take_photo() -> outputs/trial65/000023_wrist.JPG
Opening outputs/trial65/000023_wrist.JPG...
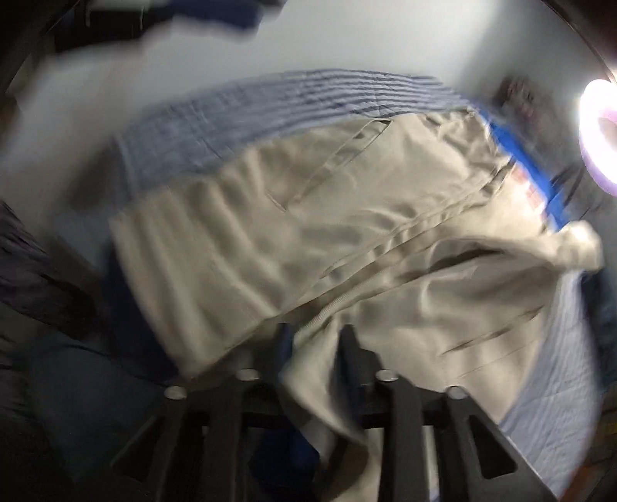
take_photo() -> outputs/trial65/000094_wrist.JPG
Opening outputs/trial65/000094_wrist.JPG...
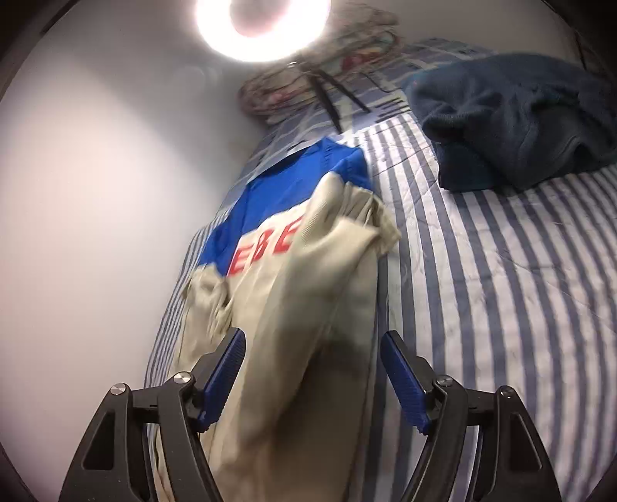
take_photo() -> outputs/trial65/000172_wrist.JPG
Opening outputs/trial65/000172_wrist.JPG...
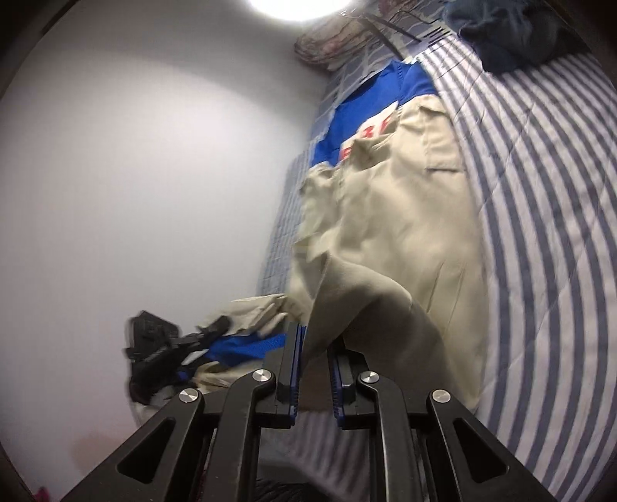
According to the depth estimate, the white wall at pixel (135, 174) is 0.448 m from the camera.
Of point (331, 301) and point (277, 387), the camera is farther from point (331, 301).
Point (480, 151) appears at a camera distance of 0.187 m.
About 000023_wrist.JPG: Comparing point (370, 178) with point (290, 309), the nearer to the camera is point (290, 309).
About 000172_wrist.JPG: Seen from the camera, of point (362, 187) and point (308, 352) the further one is point (362, 187).
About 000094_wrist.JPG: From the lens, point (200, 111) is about 0.711 m away.
